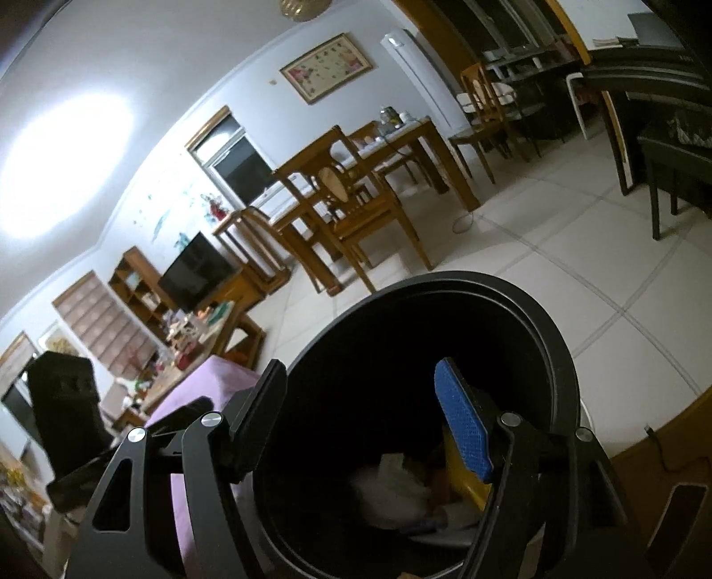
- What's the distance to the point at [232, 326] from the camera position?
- Approximately 2279 mm.
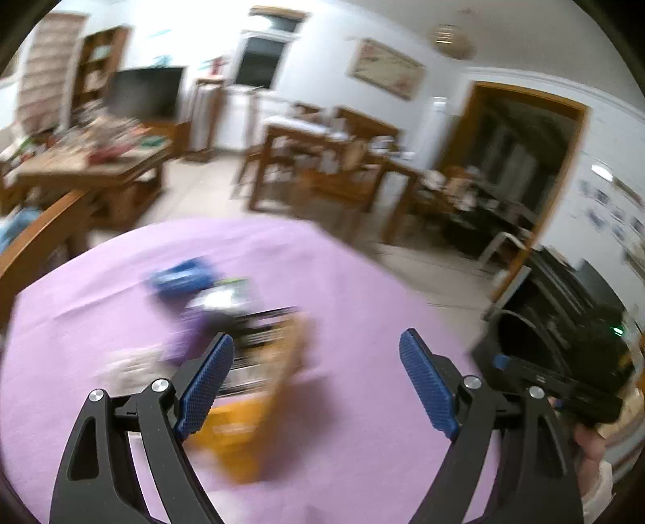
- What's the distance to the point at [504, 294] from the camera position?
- Approximately 1767 mm.
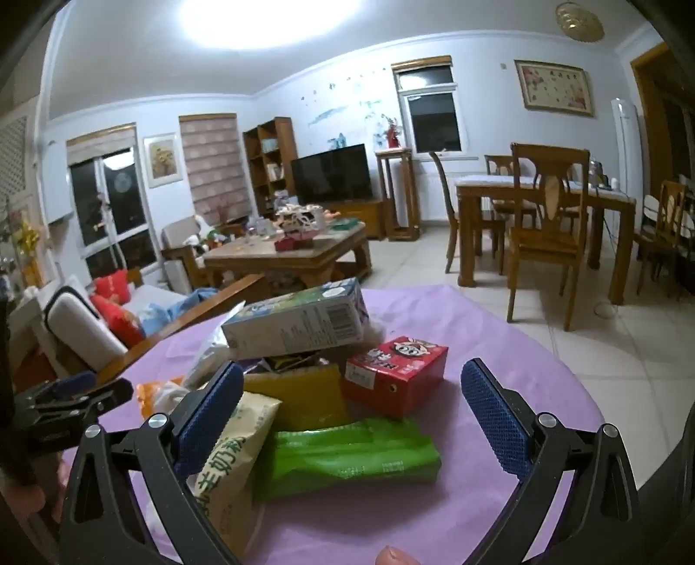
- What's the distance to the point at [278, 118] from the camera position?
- Approximately 3605 mm.
